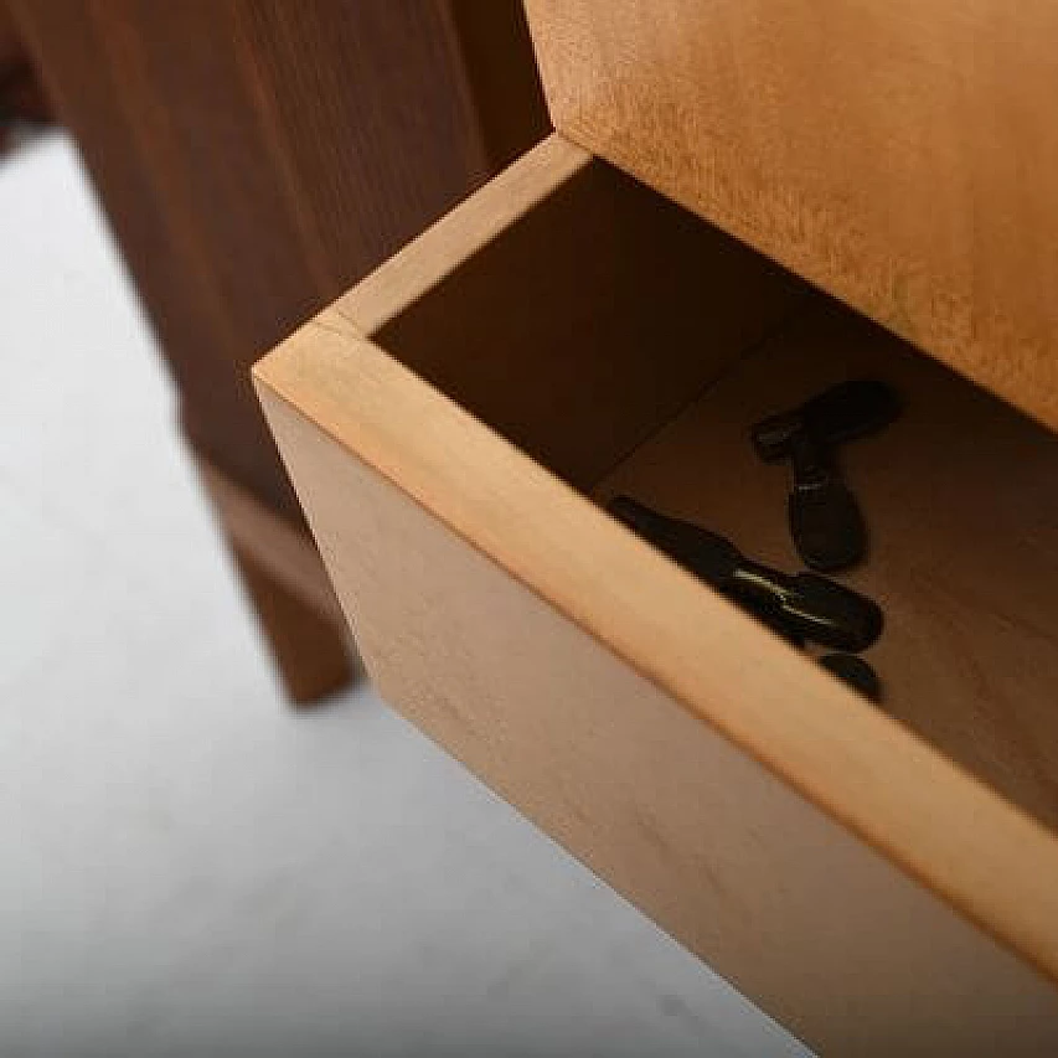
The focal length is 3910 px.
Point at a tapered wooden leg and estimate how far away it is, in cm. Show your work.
Position in the image: (283, 589)
Endpoints: (200, 457), (334, 689)
Span in the image = √((334 - 200)² + (689 - 457)²) = 268 px
True span ≈ 8.5 cm
Distance = focal length · true span / span in the image = 3910 · 8.5 / 268 = 124.0 cm
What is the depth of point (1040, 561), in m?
0.790
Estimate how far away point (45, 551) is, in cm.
135.9
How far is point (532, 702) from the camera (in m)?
0.714
